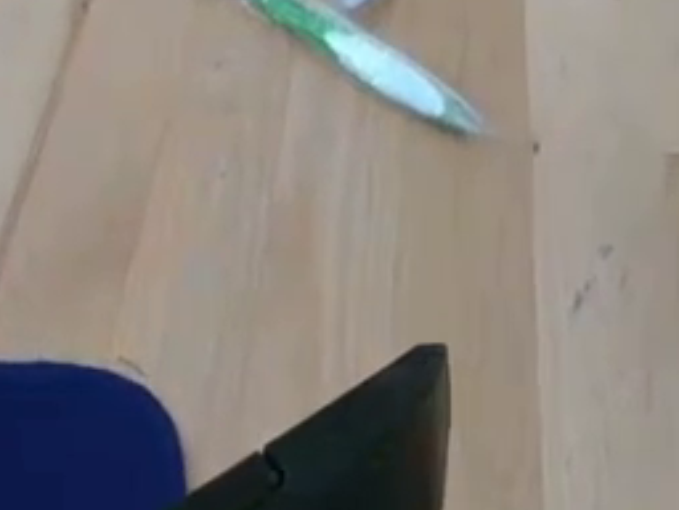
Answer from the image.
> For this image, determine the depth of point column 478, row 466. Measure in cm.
About 25.2 cm.
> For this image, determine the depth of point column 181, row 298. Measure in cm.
About 30.7 cm.
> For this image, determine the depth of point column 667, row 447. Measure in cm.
About 23.9 cm.
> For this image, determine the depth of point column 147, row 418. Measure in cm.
About 28.6 cm.
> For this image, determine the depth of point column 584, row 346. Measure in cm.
About 26.1 cm.
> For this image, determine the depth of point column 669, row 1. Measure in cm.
About 32.4 cm.
